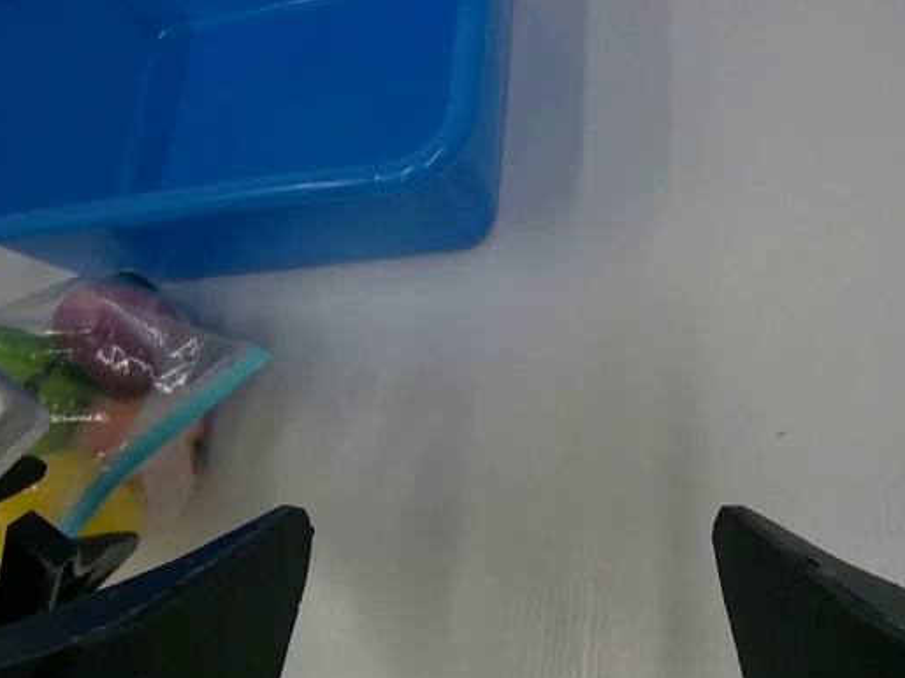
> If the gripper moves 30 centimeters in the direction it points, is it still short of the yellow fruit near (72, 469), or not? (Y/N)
N
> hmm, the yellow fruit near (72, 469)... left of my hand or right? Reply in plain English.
It's left for the yellow fruit near (72, 469).
